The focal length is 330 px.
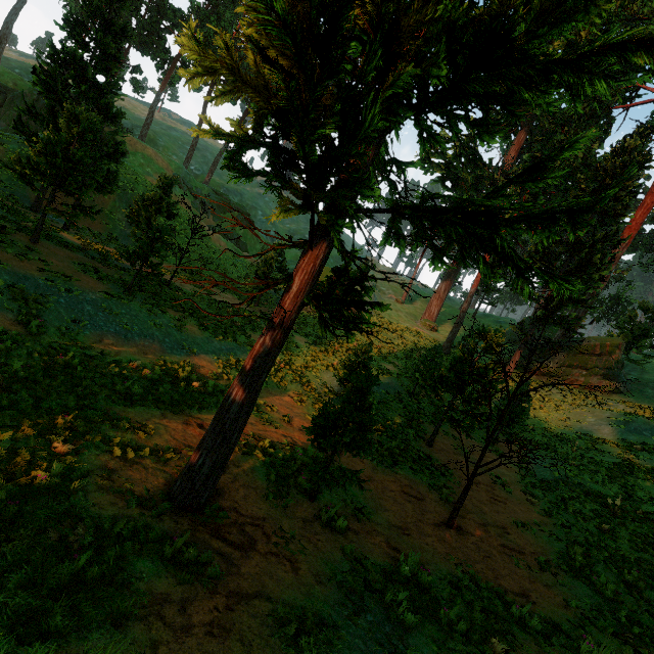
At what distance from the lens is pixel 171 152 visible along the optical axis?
200 ft

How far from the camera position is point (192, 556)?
16.0ft

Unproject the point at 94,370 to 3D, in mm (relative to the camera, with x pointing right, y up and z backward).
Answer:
(-7048, -1317, -9914)

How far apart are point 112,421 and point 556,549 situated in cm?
1331

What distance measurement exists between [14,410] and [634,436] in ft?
102

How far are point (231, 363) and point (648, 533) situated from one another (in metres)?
17.4

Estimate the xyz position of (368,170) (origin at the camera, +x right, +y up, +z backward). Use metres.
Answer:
(0.80, 3.02, -6.30)

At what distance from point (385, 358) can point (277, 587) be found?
2094cm

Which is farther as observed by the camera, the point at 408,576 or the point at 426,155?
the point at 426,155

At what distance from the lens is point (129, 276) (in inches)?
683

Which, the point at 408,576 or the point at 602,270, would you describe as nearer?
the point at 408,576

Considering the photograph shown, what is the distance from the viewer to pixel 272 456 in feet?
31.8

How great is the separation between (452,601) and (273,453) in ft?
18.4

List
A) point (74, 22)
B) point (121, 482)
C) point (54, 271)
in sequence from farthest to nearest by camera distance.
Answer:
point (74, 22) > point (54, 271) > point (121, 482)

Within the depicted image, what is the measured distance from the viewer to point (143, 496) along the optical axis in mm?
5977

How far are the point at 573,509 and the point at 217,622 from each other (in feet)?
47.2

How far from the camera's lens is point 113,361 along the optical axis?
11.1m

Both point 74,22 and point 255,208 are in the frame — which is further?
point 255,208

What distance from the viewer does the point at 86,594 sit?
3672 millimetres

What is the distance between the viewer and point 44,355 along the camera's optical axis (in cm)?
939

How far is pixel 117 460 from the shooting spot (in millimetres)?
6613

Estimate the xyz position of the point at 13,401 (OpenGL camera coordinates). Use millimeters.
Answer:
(-6435, -1522, -6719)

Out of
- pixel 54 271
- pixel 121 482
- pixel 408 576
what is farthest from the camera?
pixel 54 271
